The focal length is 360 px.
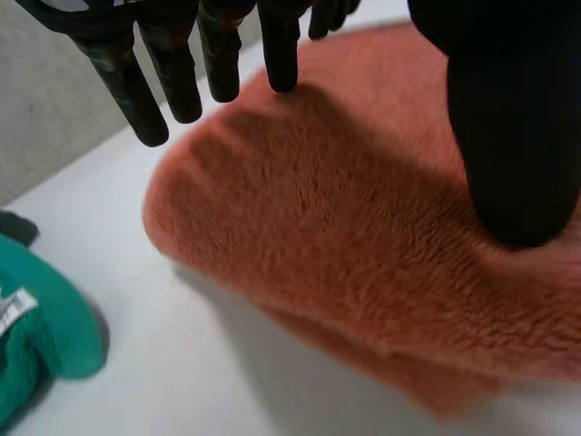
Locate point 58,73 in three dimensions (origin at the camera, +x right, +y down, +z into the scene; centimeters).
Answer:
(-37.2, -23.7, 56.5)

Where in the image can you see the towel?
(345, 235)

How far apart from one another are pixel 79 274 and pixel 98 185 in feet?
0.584

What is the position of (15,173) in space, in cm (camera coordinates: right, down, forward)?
(-45.5, -7.9, 58.3)

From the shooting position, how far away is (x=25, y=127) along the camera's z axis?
1.865 feet

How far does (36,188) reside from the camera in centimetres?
59.4

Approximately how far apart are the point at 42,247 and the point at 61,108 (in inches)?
13.40

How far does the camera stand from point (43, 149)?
0.590 metres

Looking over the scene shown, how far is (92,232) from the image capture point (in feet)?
1.083

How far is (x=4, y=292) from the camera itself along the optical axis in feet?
0.856

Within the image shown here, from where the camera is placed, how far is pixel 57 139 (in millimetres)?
596

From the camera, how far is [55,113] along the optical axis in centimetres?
58.1

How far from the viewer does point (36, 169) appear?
0.596 meters
